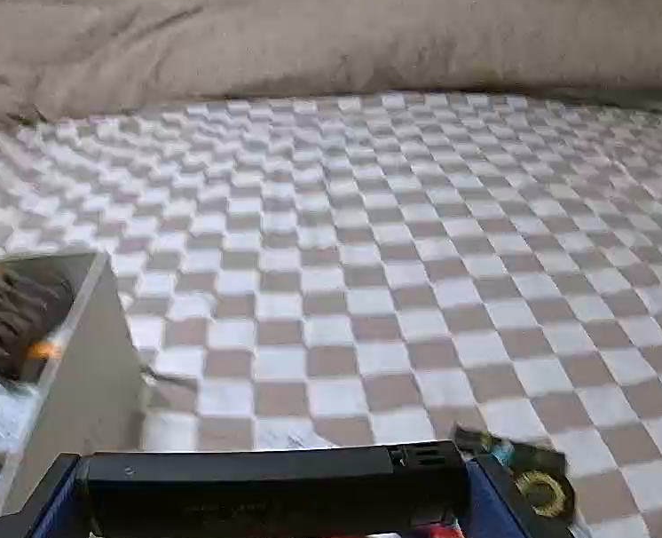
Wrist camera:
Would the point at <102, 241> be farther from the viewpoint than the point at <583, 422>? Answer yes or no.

yes

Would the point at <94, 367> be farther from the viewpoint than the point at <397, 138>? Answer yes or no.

no

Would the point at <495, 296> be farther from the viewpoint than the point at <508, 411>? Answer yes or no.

yes

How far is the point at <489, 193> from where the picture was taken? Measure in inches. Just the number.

25.4

